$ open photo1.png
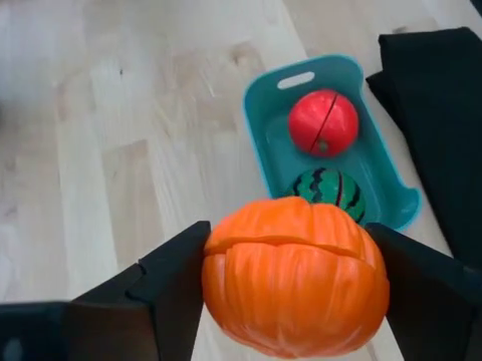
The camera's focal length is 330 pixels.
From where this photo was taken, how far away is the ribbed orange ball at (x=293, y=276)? 7.3 centimeters
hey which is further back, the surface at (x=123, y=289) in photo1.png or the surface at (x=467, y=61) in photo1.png The surface at (x=467, y=61) in photo1.png
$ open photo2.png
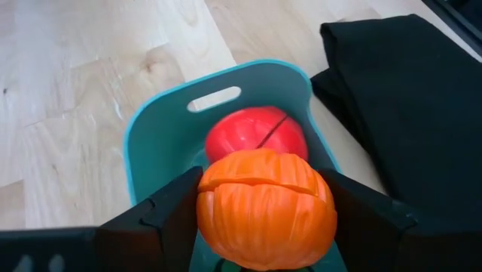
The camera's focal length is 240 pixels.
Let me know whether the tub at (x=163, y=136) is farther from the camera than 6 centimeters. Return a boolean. True
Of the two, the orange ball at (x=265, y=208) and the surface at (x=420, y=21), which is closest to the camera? The orange ball at (x=265, y=208)
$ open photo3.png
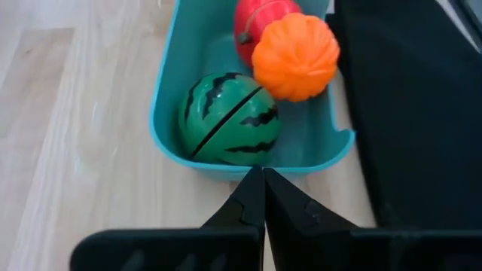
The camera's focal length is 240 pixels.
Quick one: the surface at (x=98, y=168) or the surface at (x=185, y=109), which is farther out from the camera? The surface at (x=98, y=168)
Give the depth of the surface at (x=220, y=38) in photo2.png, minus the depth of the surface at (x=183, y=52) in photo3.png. 4.9 centimeters
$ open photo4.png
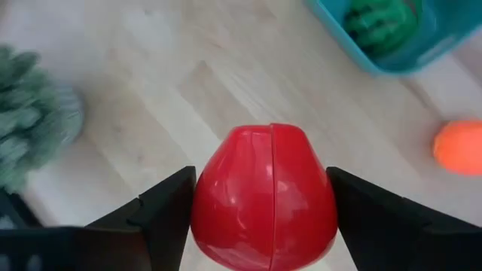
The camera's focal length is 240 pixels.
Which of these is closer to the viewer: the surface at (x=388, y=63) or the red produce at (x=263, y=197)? The red produce at (x=263, y=197)
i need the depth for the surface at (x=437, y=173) 24.3 centimeters
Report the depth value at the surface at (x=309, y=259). 8.2 centimeters
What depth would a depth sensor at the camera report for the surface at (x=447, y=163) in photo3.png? 15.5 centimeters
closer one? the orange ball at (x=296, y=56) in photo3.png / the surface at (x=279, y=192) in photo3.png The surface at (x=279, y=192) in photo3.png
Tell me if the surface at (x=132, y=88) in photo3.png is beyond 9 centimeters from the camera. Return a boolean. True
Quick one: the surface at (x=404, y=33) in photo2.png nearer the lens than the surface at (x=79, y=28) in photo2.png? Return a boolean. True
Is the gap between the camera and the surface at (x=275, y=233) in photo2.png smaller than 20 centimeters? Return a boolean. True
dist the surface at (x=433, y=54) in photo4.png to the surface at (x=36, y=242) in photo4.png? 25.4 centimeters
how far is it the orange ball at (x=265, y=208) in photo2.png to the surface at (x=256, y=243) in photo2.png 1.1 centimeters
